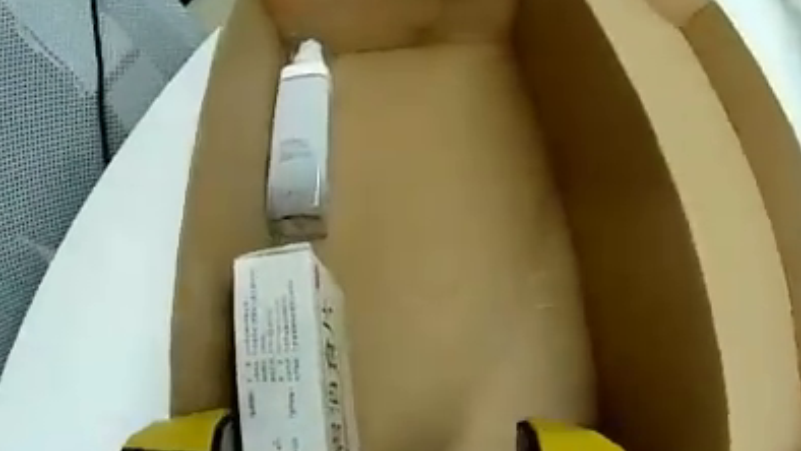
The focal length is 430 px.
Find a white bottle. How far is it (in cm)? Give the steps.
Pixel: (301, 114)
Opposite edges: (272, 139), (329, 140)
Span in pixels = √((329 − 272)² + (140 − 139)²) = 57 px
True span ≈ 2.8 cm
Distance from the camera = focal length × true span / span in pixels = 430 × 2.8 / 57 = 21.1 cm
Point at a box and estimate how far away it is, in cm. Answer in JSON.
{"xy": [578, 228], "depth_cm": 18.9}
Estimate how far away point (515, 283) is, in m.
0.192
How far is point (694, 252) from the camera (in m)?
0.105
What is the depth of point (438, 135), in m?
0.227
